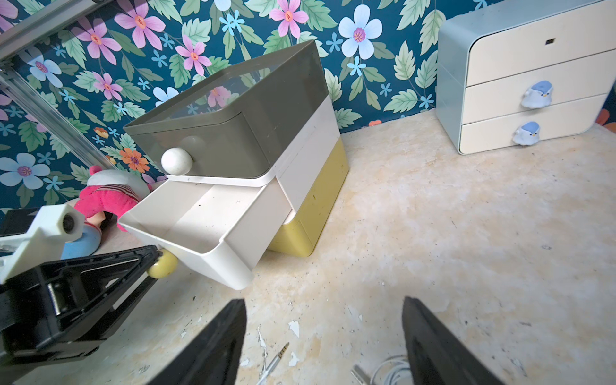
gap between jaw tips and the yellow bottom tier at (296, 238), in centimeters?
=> 19.2cm.
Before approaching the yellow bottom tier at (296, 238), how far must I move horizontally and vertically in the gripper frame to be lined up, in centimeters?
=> 3.0cm left, then 9.5cm down.
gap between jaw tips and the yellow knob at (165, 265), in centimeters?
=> 21.0cm.
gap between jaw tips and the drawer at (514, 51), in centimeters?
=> 36.4cm.
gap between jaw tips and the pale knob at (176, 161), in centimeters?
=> 21.7cm.
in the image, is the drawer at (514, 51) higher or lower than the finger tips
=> Higher.
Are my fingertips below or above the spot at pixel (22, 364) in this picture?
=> Above.
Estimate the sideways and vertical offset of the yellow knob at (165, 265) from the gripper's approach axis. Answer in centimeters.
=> 16.2cm left, then 8.2cm down.
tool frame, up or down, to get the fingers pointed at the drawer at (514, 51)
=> Up.
